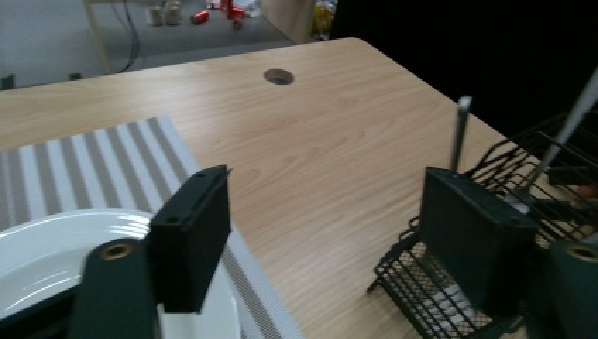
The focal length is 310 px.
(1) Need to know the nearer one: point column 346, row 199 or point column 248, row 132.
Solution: point column 346, row 199
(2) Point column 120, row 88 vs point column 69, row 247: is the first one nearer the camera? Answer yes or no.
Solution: no
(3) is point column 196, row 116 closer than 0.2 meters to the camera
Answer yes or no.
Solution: no
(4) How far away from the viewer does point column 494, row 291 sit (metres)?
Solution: 0.071 meters
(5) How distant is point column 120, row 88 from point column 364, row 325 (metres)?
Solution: 0.408 meters
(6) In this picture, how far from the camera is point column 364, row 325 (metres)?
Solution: 0.247 meters
